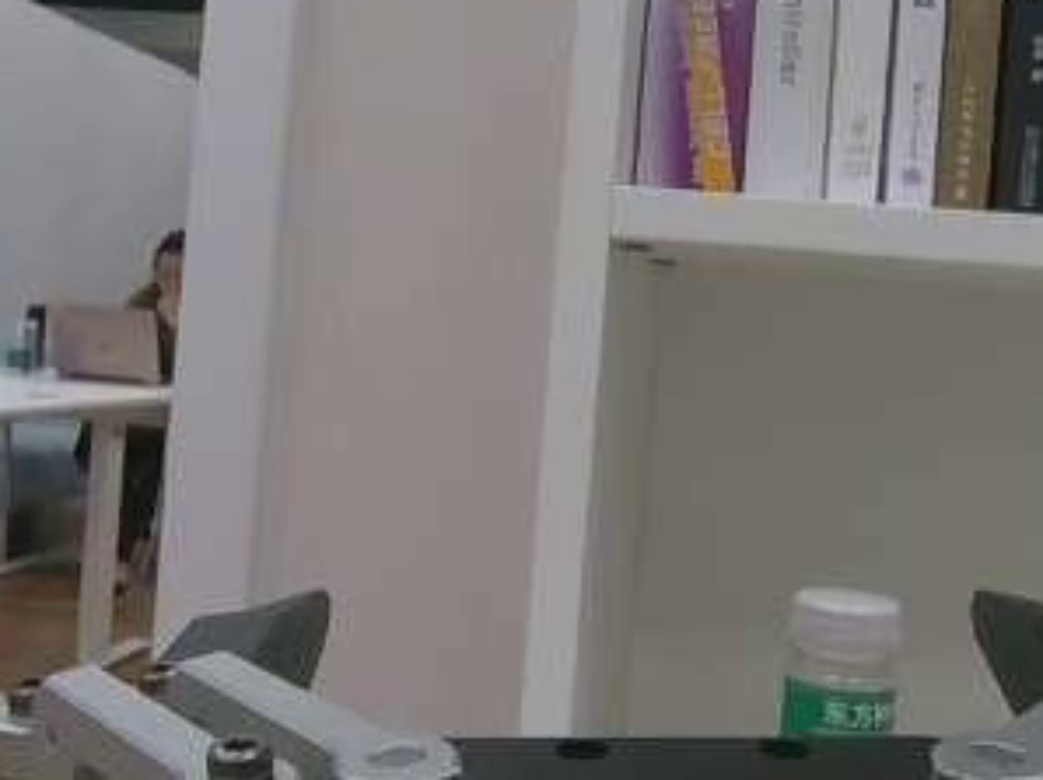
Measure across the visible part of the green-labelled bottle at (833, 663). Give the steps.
Real size ≈ 3.8 cm
Opposite edges: (787, 661), (896, 666)
Size in pixels = √((896 − 787)² + (666 − 661)²) = 109 px
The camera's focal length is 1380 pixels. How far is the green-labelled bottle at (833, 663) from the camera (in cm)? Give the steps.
Depth = focal length × real size / size in pixels = 1380 × 3.8 / 109 = 48.1 cm
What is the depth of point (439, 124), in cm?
74.5
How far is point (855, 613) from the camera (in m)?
0.49
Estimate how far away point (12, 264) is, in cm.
508.4
